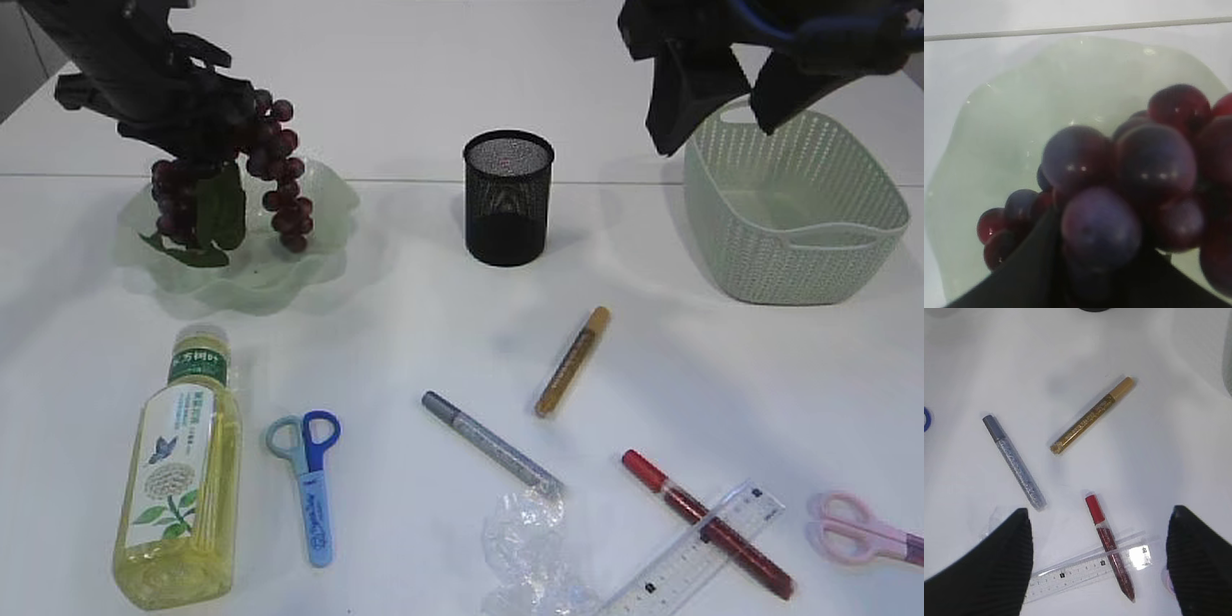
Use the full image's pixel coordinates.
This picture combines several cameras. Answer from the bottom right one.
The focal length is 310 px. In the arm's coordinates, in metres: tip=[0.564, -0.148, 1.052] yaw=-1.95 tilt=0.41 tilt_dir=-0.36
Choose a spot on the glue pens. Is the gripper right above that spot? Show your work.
Glue pens: at (1090, 416)
Spot straight below the gripper: (1095, 467)
Error right in the image ≈ -0.005 m
Error up in the image ≈ 0.061 m
Image right, in the arm's axes = (cos(yaw), sin(yaw)) = (cos(-1.95), sin(-1.95)) = (-0.370, -0.929)
Image up, in the arm's axes = (-sin(yaw), cos(yaw)) = (0.929, -0.370)
Move = error right × image right + error up × image up = -0.005 × (-0.370, -0.929) + 0.061 × (0.929, -0.370) = (0.059, -0.018) m
Target = tip + move = (0.564, -0.148) + (0.059, -0.018) = (0.623, -0.166) m
Distance to move = √(0.059² + (-0.018)²) = 0.062 m
Lined up (within 0.02 m)? 0.062 ≥ 0.02, so no
